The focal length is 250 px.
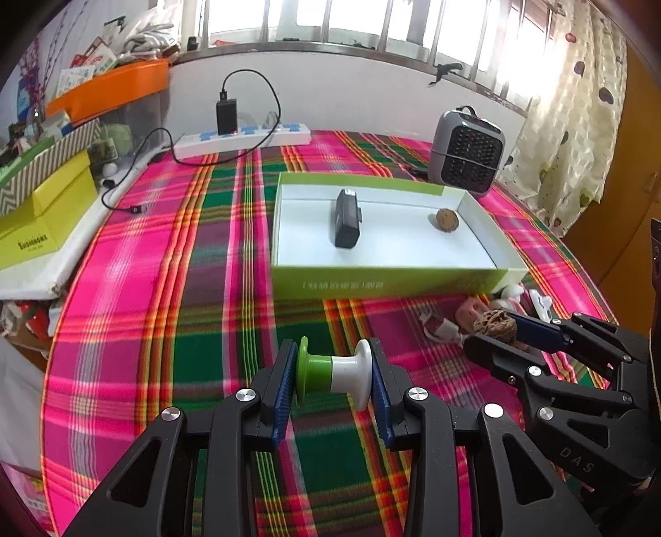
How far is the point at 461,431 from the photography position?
62 millimetres

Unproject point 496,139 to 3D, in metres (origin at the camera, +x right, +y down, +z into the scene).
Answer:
(0.246, -0.210, 0.276)

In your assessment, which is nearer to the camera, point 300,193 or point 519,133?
point 300,193

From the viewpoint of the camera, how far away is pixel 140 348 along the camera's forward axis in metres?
0.143

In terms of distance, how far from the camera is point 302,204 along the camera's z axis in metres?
0.274

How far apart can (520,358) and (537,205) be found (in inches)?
35.82

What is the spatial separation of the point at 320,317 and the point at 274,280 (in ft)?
0.142

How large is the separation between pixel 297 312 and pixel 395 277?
0.075 meters

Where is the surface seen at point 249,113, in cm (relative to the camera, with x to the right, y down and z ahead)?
(-19.1, -39.4, 48.4)

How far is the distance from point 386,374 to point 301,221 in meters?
0.196

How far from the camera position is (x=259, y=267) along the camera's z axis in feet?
0.680

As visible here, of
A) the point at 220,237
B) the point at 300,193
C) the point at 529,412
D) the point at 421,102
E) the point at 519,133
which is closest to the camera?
the point at 529,412

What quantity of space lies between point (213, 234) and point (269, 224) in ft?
0.190

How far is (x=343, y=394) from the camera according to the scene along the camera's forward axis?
14.6 cm

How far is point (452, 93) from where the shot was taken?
1.592ft

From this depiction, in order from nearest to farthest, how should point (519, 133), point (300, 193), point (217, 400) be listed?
1. point (217, 400)
2. point (300, 193)
3. point (519, 133)

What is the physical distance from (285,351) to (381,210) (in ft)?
0.738

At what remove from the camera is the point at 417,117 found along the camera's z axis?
541 mm

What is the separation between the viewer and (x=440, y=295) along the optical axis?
20.5 centimetres

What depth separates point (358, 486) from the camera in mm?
108

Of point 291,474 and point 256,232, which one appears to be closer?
point 291,474

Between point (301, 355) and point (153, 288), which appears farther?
point (153, 288)

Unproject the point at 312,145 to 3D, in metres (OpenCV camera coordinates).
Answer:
(-0.034, -0.252, 0.425)
